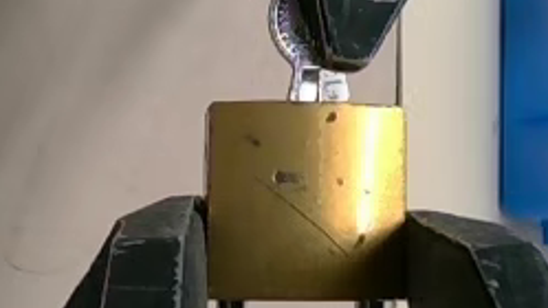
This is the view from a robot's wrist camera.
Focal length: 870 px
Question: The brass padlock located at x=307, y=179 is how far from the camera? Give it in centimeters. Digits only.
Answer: 10.3

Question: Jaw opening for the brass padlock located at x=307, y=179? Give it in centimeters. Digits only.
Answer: 2.4

